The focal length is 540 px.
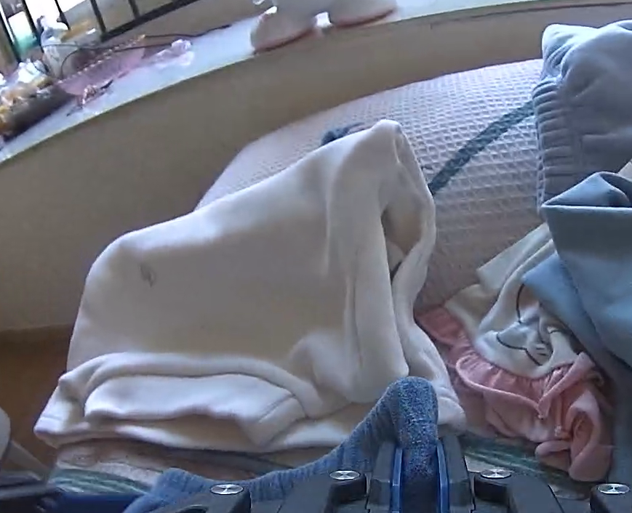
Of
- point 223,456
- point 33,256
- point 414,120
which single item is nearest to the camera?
point 223,456

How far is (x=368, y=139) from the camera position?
30.6cm

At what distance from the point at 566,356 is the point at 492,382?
0.045 metres

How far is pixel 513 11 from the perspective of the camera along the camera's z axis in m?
0.542

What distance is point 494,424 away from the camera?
258mm

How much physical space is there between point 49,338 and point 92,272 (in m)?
1.000

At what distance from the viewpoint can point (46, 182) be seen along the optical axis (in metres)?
0.932

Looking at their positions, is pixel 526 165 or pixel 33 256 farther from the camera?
pixel 33 256

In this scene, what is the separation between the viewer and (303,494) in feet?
0.289

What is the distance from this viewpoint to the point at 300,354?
0.320 meters

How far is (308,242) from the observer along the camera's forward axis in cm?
33.2

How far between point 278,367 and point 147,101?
0.581m

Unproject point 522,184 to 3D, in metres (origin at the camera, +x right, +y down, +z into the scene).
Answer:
(0.136, -0.051, 0.343)

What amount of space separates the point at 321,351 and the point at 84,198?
2.523 feet

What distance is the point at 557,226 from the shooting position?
0.248m

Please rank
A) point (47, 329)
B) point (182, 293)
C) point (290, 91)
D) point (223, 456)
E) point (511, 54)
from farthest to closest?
point (47, 329)
point (290, 91)
point (511, 54)
point (182, 293)
point (223, 456)

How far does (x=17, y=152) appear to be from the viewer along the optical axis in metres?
0.915

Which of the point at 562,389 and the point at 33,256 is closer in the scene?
the point at 562,389

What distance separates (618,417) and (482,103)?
0.947ft

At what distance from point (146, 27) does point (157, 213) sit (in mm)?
627

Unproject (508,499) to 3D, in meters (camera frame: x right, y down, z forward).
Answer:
(0.032, 0.042, 0.083)

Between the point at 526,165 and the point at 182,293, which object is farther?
the point at 182,293

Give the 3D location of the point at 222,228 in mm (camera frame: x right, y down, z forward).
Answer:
(-66, -20, 378)
